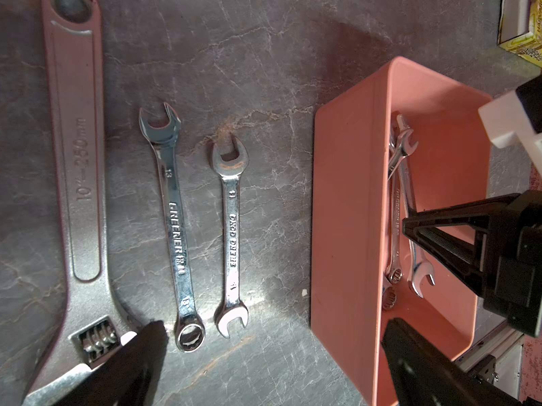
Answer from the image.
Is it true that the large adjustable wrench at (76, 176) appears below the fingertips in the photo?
No

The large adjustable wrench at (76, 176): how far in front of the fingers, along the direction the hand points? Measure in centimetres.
Around 6.0 centimetres

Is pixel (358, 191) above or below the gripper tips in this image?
Above

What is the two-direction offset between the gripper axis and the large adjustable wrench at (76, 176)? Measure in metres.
0.114 metres left; 0.041 metres up

